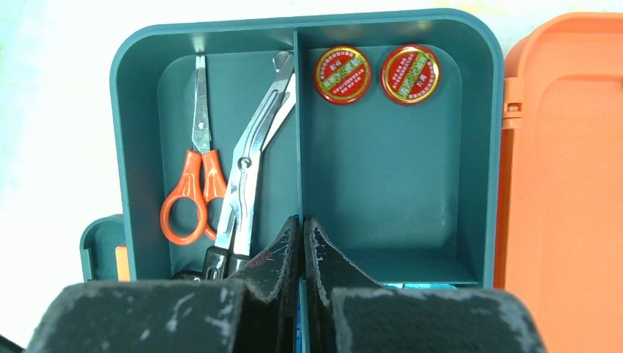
Is the separation between the teal compartment tray at [397, 184] and the camera under 20 cm? (yes/no)
=> Yes.
The spot at pixel [120, 132] nearer to the lens than the spot at pixel [15, 282]? (yes/no)
=> Yes.
is the spot at pixel [463, 35] further away than 20 cm from cam
(yes/no)
=> No.
Distance of the spot at pixel [50, 96] from the lens (cm)?
=> 27.0 cm or so.
Say how far the teal compartment tray at [397, 184] is from the spot at pixel [463, 35]. (in cm)
=> Roughly 6.8 cm in a straight line.
What's the depth of the spot at pixel [114, 98] in this frame (cm)?
=> Approximately 13.0 cm.
Is the spot at pixel [96, 41] further away from the camera than the spot at pixel [130, 171]? (yes/no)
=> Yes.
How much is the distance from the spot at pixel [114, 98] to the spot at pixel [15, 282] (cm)?
=> About 29.0 cm, straight-line.
